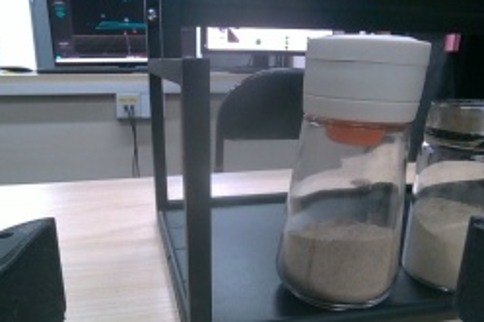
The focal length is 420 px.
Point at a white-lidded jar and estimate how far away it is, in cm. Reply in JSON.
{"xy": [348, 181], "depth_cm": 22.7}
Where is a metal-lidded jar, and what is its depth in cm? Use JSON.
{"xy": [473, 193], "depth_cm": 25.8}
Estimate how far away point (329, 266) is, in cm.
23.7
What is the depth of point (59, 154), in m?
1.476
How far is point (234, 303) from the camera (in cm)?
25.4
